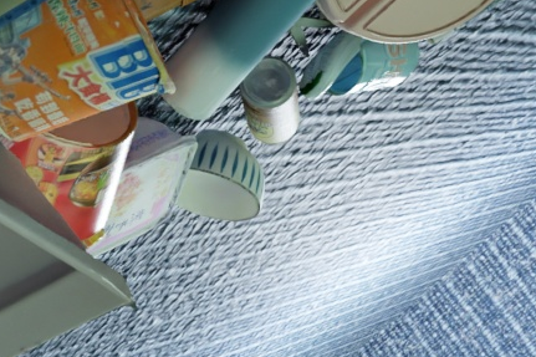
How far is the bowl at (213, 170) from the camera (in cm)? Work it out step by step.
Edge pixels: (217, 130), (218, 220)
True size ≈ 9.5 cm
Apparent size = √((218 - 217)² + (220 - 130)²) = 90 px
Focal length ≈ 1140 px
Distance from the camera = focal length · true size / apparent size = 1140 · 9.5 / 90 = 120.3 cm
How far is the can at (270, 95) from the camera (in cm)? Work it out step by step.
Edge pixels: (270, 57), (270, 144)
True size ≈ 9.1 cm
Apparent size = 144 - 57 = 87 px
Distance from the camera = focal length · true size / apparent size = 1140 · 9.1 / 87 = 119.2 cm
